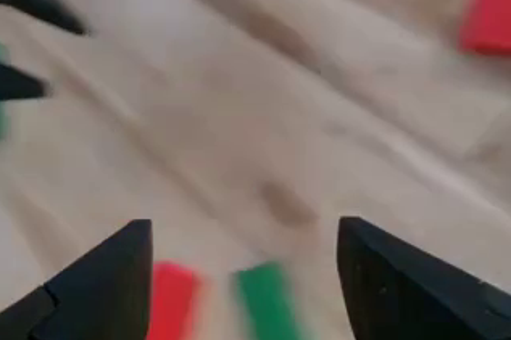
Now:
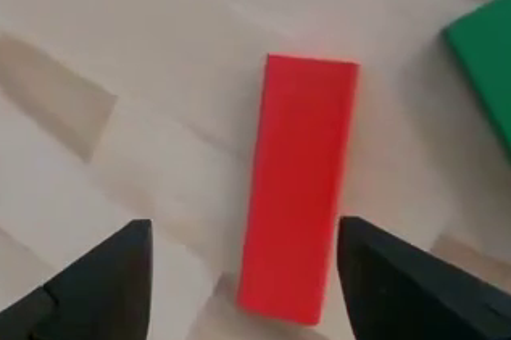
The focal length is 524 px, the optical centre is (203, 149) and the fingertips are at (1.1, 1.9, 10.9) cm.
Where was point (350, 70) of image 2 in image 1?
[195, 276]
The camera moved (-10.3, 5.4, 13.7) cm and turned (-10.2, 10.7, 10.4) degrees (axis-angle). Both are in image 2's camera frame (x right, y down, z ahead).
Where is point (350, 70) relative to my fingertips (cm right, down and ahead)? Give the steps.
Match in image 1: (195, 276)
Lens distortion: small
Corrected for the turn = (195, 276) rotated by (10.2, -10.7, -10.4) degrees = (112, 190)
Parallax in x = 112 − 350 = -238 px
Pixels from centre = 112 − 203 = -91 px
Depth = (focal length × move right − pixels from centre × move ahead) ÷ parallax = (524 × (-10.3) − (-91) × 13.7) ÷ (-238) = (-5397.2 − (-1246.7)) ÷ (-238) = -4150.5 ÷ (-238) = 17.4 cm
Right of the camera = (x − centre x) × depth ÷ focal length = (350 − 203) × 17.4 ÷ 524 = 4.9 cm
Down from the camera = (y − centre y) × depth ÷ focal length = (70 − 149) × 17.4 ÷ 524 = -2.6 cm
Offset = (right, down, depth) − fingertips = (4.9, -2.6, 17.4) − (1.1, 1.9, 10.9) = (3.8, -4.5, 6.5) cm
Between the fingers? no
